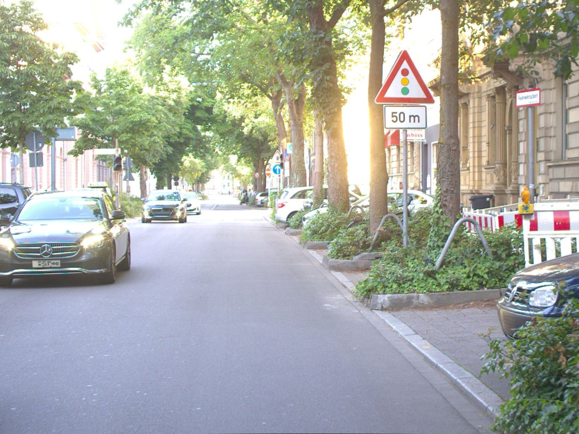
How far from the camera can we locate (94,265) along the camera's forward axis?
18.8 m

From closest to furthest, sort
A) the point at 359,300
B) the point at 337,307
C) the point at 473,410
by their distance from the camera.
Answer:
the point at 473,410 → the point at 337,307 → the point at 359,300

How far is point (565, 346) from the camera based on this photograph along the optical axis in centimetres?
700

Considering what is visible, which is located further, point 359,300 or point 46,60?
point 46,60

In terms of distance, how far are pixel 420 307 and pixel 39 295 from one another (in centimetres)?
592

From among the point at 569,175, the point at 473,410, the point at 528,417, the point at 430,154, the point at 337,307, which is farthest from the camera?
the point at 430,154

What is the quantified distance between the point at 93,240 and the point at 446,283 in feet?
20.3

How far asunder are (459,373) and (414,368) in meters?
0.55

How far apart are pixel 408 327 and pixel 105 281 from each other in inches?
303

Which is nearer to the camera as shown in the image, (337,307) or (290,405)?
(290,405)

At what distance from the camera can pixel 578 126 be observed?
30.1 m

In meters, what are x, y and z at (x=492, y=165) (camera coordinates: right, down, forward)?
(6.83, -1.72, 41.69)

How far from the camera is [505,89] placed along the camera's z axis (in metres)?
37.4

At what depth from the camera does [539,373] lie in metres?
7.20

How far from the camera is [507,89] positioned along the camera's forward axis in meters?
37.4

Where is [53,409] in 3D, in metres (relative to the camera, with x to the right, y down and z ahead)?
(-1.62, 1.31, 8.52)

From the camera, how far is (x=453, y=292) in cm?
1514

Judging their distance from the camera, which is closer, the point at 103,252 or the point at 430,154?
the point at 103,252

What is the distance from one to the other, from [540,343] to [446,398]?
6.94ft

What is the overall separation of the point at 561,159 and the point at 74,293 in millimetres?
17319

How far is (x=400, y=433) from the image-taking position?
25.5 feet

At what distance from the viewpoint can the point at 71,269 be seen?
18792 millimetres

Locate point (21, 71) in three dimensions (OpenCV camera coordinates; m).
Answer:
(-7.57, -4.09, 35.14)
